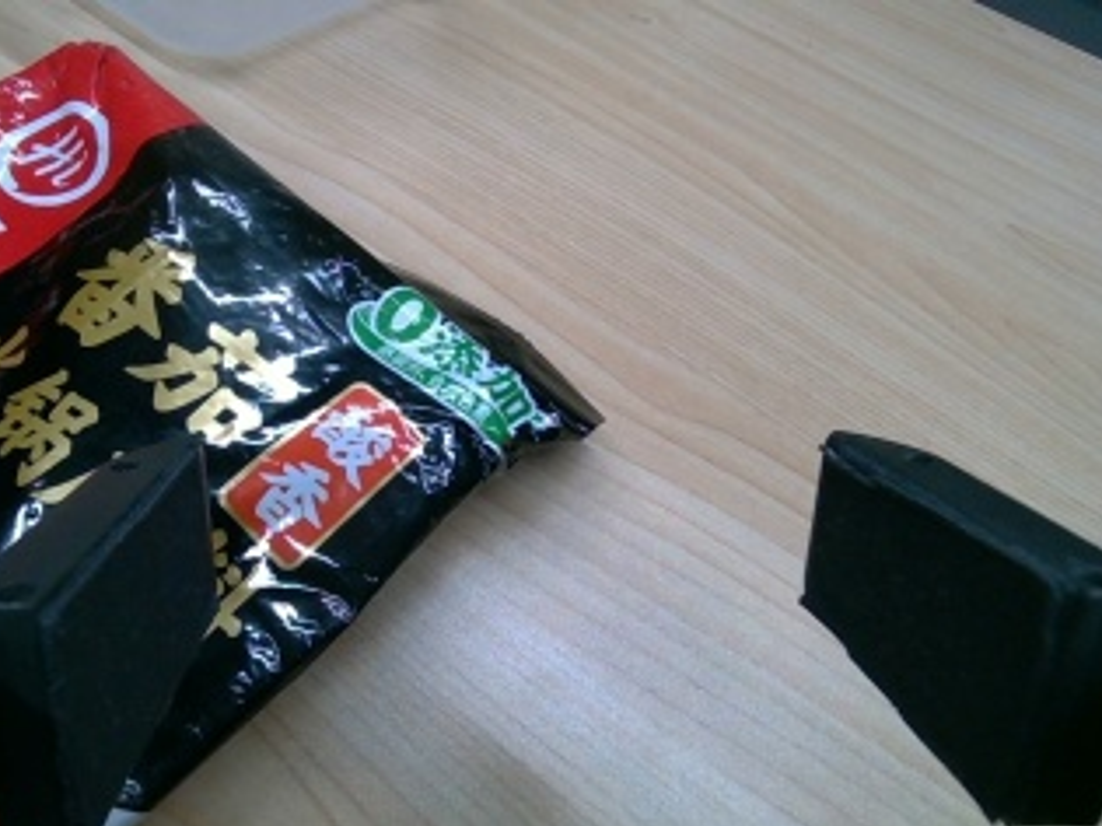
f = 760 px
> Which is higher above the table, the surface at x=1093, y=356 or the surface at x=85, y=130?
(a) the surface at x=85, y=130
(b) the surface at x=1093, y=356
(a) the surface at x=85, y=130
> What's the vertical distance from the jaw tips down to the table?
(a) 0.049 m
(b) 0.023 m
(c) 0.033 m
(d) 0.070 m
(a) 0.049 m
